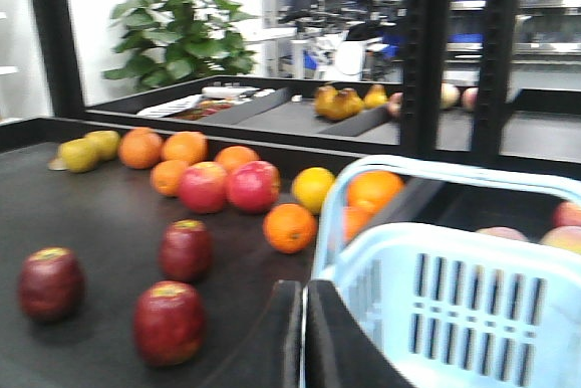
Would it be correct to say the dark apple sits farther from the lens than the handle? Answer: yes
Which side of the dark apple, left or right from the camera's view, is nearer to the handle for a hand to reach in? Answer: right
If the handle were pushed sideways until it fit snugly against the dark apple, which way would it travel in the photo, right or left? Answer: left
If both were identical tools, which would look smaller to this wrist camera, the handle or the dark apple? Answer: the dark apple
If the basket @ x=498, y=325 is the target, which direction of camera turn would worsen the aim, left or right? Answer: left
